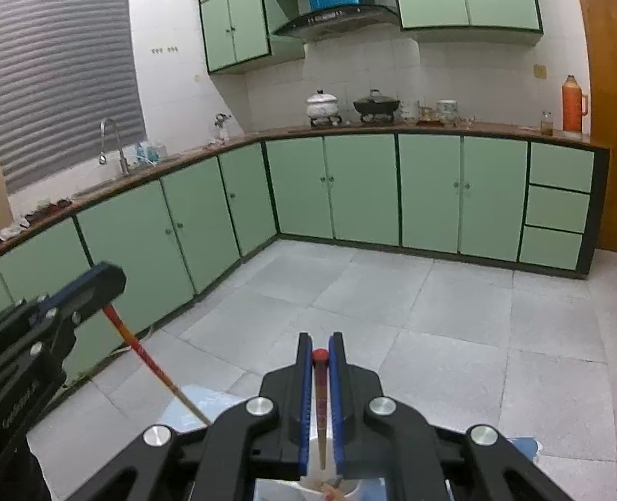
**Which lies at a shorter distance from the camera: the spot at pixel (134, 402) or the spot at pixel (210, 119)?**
spot at pixel (134, 402)

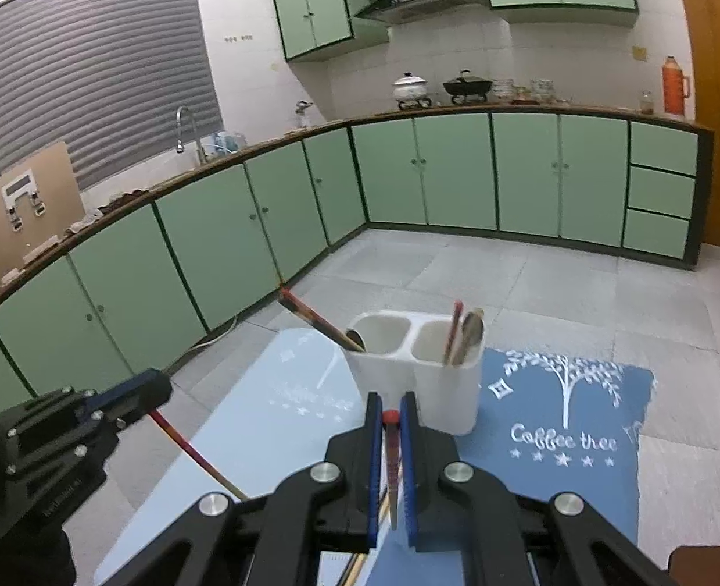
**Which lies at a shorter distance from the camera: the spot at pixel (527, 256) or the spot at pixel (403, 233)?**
spot at pixel (527, 256)

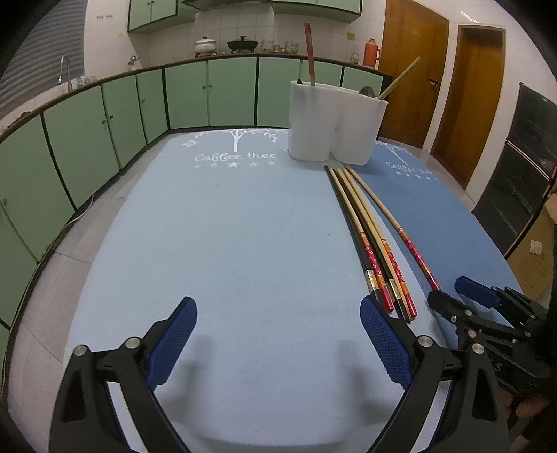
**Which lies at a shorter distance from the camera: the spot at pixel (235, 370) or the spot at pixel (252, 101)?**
spot at pixel (235, 370)

